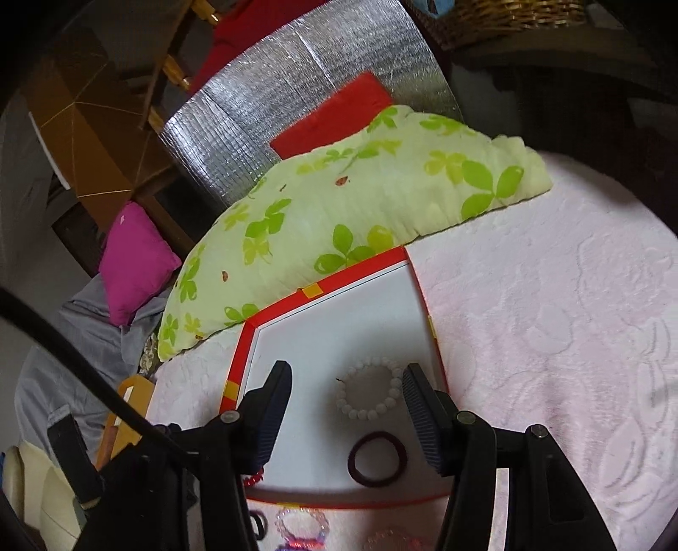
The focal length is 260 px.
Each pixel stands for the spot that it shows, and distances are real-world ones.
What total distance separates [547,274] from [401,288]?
16.8cm

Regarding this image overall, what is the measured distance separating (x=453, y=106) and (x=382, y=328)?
2.521ft

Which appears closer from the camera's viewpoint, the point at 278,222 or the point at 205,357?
the point at 278,222

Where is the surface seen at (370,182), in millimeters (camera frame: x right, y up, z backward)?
(35, 153, -317)

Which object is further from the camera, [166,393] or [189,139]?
[189,139]

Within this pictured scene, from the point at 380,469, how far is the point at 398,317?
6.03 inches

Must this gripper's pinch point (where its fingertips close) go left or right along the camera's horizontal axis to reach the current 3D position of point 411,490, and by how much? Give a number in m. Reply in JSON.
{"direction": "right", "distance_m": 0.050}

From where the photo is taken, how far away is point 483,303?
23.2cm

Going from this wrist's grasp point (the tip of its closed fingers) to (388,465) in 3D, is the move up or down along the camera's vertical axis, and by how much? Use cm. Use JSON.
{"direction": "down", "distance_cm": 9.5}

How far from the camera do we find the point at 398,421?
7.74 inches

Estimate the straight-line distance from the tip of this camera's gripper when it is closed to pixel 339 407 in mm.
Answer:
124

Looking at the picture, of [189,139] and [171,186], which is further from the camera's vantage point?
[171,186]

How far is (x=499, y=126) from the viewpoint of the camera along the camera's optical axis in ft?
2.02

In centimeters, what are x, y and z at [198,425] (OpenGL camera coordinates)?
(-23.0, -20.1, -33.1)

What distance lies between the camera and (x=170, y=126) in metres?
0.68

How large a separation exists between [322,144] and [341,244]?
52.7cm

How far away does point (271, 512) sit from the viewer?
0.608ft

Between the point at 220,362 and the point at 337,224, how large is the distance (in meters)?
0.31

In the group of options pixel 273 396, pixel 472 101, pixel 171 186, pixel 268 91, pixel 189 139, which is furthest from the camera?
pixel 171 186

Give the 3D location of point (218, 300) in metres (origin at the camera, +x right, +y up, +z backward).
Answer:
(-0.227, -0.004, -0.433)

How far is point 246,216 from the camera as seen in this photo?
0.46 m

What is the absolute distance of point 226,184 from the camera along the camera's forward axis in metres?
0.89

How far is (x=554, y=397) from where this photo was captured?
14.1cm

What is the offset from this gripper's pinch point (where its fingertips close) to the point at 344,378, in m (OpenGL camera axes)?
(0.000, -0.042, -0.120)

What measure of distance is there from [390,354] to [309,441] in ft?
0.38

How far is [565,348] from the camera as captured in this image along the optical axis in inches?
6.17

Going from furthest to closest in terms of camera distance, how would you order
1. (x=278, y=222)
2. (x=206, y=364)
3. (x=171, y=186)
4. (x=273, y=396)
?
(x=171, y=186) → (x=206, y=364) → (x=278, y=222) → (x=273, y=396)
